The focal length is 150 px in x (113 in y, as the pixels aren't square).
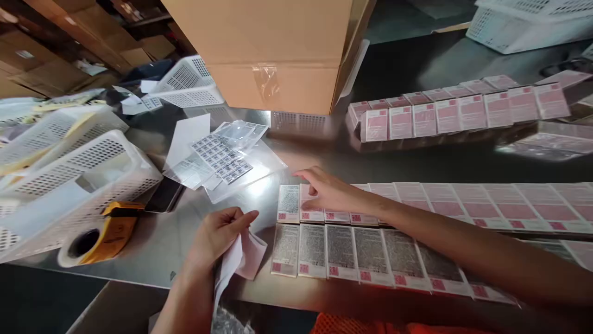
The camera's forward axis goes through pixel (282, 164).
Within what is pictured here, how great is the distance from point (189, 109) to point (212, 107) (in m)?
0.133

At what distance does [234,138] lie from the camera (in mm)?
507

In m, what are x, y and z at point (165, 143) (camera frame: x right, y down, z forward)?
(-0.603, -0.145, 0.755)

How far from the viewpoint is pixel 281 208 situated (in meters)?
0.308

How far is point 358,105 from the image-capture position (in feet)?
1.403

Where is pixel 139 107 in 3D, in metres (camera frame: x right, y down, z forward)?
(-0.732, -0.387, 0.748)

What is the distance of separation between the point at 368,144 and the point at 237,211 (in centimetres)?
40.6

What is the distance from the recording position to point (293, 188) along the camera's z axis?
326mm

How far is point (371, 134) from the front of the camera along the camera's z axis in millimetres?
364

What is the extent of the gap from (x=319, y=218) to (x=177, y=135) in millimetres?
655

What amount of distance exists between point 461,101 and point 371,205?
1.339 ft

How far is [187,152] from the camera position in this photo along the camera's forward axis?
20.34 inches

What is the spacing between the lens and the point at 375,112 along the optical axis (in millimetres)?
354

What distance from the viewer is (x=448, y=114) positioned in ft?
1.113

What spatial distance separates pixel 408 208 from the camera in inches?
7.88

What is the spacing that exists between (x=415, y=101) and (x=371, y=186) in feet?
1.166

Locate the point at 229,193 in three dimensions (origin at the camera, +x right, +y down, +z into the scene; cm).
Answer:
(-14.4, 10.6, 39.9)

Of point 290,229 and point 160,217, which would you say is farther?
point 160,217

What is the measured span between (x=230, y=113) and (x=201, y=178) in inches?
17.66

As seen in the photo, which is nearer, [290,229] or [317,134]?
[290,229]
